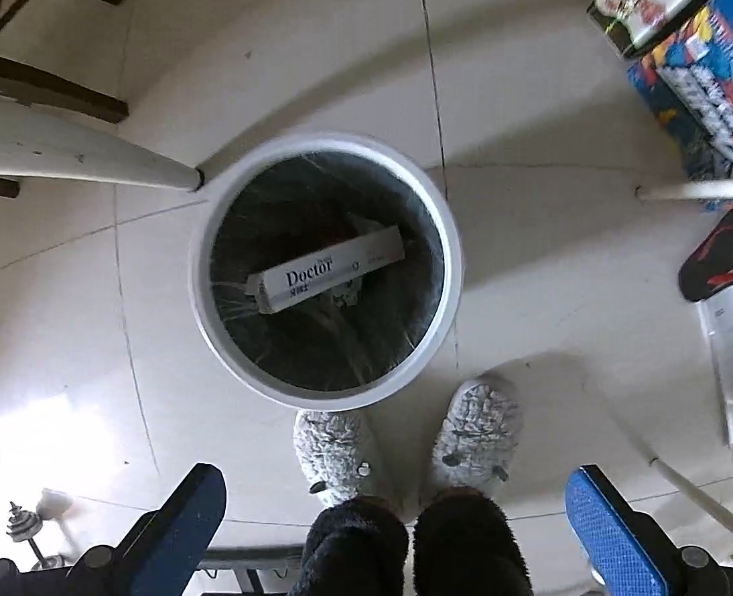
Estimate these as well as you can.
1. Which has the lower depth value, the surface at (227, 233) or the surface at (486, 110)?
The surface at (227, 233)
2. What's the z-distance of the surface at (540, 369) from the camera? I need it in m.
Approx. 0.592 meters
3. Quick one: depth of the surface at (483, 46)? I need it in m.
Approx. 0.556 meters
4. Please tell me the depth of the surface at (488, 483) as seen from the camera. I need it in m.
Approx. 0.546 meters
